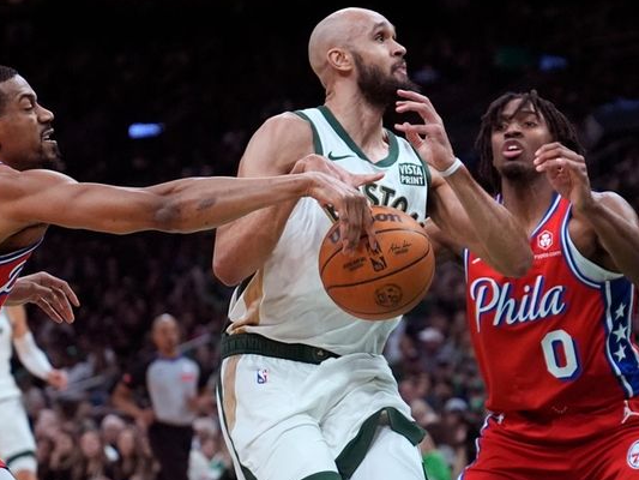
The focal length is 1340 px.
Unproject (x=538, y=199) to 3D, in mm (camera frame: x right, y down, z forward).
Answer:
(939, -172, 5718)

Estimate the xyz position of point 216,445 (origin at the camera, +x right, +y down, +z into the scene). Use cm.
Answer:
(-96, 192, 1244)

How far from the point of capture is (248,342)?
4.97m

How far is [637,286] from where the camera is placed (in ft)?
17.7

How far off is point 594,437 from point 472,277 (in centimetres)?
82

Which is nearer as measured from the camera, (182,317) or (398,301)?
(398,301)

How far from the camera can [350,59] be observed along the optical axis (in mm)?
5312

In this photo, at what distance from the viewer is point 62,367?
18577 millimetres

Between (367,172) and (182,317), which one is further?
(182,317)

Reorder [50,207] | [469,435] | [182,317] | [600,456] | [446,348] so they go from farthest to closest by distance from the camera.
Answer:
[182,317]
[446,348]
[469,435]
[600,456]
[50,207]

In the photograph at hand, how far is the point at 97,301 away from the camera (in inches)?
828

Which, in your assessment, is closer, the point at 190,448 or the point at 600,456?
the point at 600,456

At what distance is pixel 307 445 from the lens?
4.59 meters

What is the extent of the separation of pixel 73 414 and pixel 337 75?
1069 centimetres

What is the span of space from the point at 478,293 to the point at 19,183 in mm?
2042

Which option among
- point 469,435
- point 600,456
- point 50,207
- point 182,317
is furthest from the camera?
point 182,317

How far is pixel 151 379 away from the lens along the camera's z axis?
1194 cm

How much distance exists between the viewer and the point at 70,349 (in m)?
19.0

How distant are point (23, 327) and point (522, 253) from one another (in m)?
6.10

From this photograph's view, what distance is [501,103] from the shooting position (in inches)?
234

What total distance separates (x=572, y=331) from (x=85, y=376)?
13.6 meters

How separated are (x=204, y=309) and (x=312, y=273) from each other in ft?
47.3

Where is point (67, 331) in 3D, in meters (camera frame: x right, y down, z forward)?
(-3.76, 1.37, 19.95)
